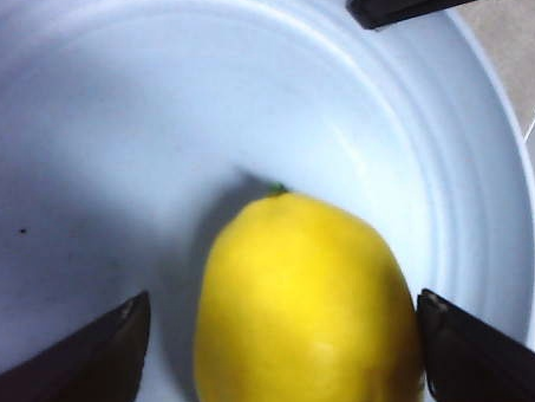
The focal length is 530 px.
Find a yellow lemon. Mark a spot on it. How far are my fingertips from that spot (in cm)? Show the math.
Where the fingertips would meet: at (284, 309), depth ≈ 13.3 cm
Yellow lemon: at (308, 368), depth ≈ 10.9 cm
Forward = object depth - fingertip depth = 10.9 - 13.3 = -2.4 cm
Right of the fingertips ≈ 0.5 cm
Down from the fingertips ≈ 0.7 cm
Total distance = √(forward² + right² + down²) = √((-2.4)² + 0.5² + 0.7²) = 2.5 cm
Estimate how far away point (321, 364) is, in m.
0.109
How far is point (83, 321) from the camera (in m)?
0.164
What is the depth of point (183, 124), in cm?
18.8
